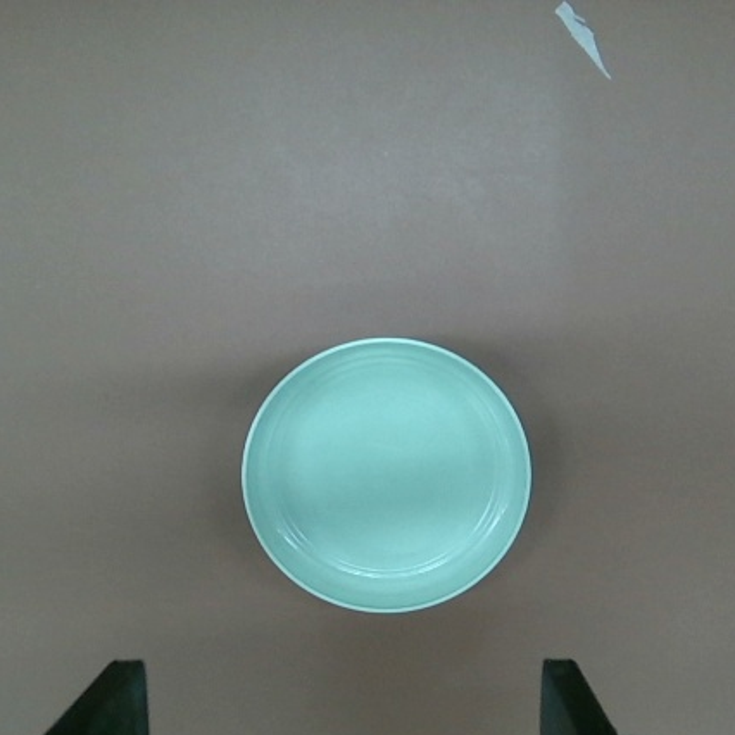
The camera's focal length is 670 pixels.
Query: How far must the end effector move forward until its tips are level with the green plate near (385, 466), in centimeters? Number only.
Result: 31.6
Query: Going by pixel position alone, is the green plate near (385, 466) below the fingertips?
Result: no
